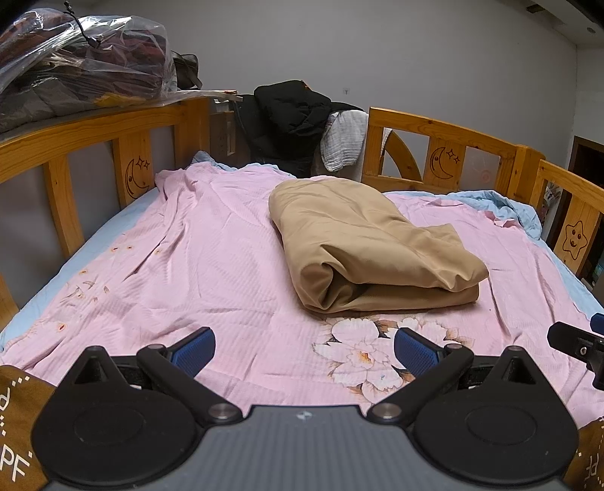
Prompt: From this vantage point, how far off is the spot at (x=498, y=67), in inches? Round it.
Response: 65

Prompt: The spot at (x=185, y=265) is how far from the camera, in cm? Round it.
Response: 37

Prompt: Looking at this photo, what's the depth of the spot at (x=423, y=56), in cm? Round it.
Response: 175

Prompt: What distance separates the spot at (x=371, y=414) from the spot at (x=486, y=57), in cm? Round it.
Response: 291

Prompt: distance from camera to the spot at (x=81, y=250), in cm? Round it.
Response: 37

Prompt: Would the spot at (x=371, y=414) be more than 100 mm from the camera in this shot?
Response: no

